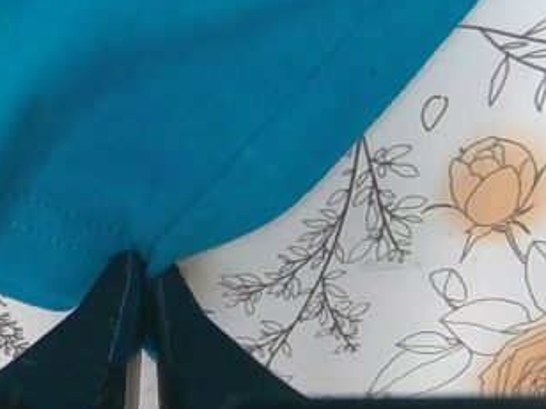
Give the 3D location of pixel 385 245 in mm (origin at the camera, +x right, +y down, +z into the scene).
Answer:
(22, 8, 149)

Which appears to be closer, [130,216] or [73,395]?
[73,395]

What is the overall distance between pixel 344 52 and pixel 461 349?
76mm

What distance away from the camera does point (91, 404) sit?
7.0cm

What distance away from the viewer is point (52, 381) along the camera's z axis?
77 millimetres

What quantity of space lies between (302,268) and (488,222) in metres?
0.038

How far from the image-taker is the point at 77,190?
0.138 metres

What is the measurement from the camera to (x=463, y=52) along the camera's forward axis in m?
0.129

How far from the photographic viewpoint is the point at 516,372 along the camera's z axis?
168mm

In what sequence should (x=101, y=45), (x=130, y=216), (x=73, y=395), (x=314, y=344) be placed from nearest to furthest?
(x=73, y=395) → (x=101, y=45) → (x=130, y=216) → (x=314, y=344)

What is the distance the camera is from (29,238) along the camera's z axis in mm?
140

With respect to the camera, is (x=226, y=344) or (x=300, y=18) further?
(x=300, y=18)

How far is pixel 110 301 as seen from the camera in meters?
0.109

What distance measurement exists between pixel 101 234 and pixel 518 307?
0.090 meters

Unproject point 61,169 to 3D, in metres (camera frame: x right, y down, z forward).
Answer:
(-0.042, -0.007, 0.135)

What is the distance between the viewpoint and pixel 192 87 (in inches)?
5.06

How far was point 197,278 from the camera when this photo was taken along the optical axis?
15.2 centimetres

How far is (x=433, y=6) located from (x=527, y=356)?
0.278 ft

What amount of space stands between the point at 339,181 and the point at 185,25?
0.044 meters

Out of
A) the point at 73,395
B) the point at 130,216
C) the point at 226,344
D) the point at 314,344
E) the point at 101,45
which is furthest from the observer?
the point at 314,344

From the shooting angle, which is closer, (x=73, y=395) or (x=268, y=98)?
(x=73, y=395)

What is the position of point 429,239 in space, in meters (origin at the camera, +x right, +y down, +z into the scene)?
(0.031, 0.007, 0.149)

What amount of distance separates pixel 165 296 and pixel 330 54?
2.03 inches
